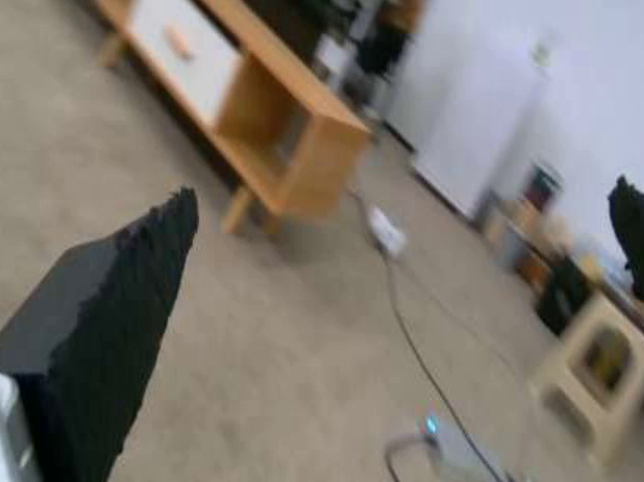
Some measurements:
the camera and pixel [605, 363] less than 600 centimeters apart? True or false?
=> True
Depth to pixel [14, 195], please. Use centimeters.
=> Roughly 108.6 centimeters.
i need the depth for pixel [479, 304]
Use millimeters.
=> Close to 2541 millimeters.
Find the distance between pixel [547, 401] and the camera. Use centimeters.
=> It's about 214.4 centimeters away.
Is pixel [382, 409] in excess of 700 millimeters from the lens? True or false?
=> True
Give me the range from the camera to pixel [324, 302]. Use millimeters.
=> Its depth is about 1570 millimeters.
